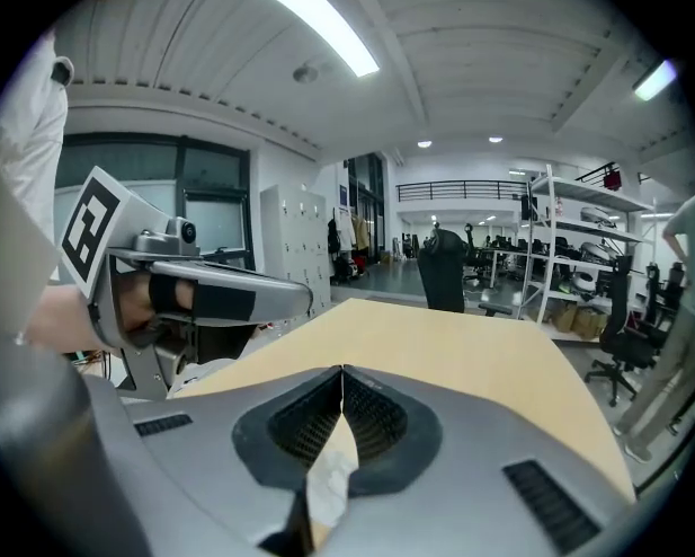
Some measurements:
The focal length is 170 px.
Say the depth of the surface at (224, 219). Use meters. Leave out the unit.
1.79

Please verify whether the lens is less than 5m from the surface at (320, 245). (Y/N)
Y.

The surface at (233, 235) is how far from the camera, in meters? Leave out the unit.
1.91

Tell me how far it is between the surface at (233, 235) and the surface at (265, 242). Use meters. Leave out the unit.
0.48

Could you estimate how far the surface at (339, 239) is from the camera, in meters? Leave out the unit.
2.84

How far is the surface at (265, 242) from me, looking through this camera, in meters? Leave out the unit.
1.90

